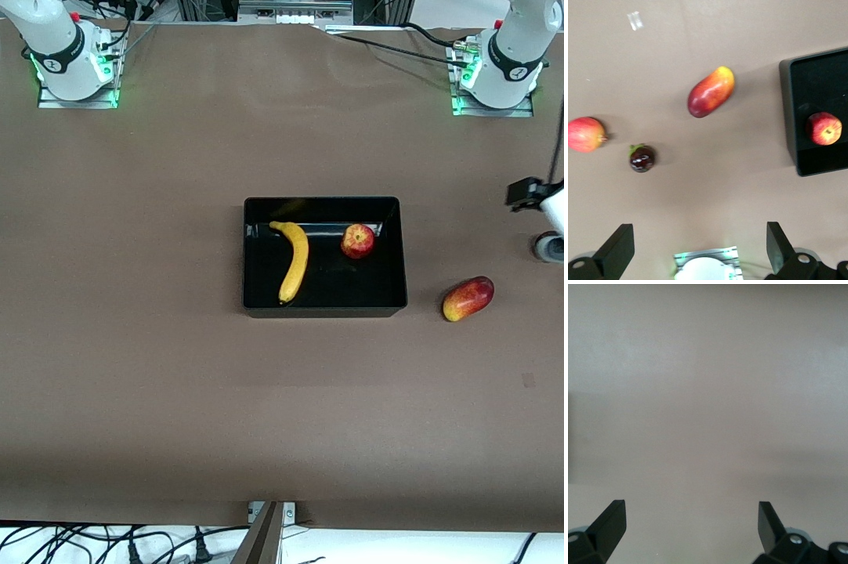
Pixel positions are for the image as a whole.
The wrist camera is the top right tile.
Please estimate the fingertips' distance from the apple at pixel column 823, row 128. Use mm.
Approximately 399 mm.
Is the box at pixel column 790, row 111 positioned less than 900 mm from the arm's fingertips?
Yep.
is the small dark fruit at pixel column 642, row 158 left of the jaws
Yep.
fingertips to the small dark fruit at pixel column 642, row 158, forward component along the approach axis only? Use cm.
Approximately 35.1 cm.
